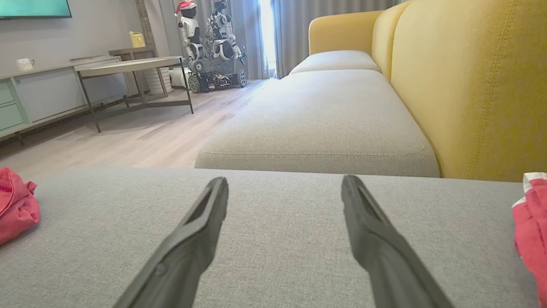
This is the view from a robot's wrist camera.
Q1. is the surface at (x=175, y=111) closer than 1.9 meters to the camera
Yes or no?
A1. No

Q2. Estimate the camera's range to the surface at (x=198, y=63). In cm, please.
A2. Looks like 336.5 centimeters.

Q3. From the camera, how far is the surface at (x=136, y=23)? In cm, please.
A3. 342.1 centimeters.

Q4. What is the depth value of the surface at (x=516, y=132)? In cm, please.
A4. Looks like 44.4 centimeters.

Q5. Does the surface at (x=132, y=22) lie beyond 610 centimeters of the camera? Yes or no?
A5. No

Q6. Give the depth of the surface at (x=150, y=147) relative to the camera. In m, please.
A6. About 1.752 meters.

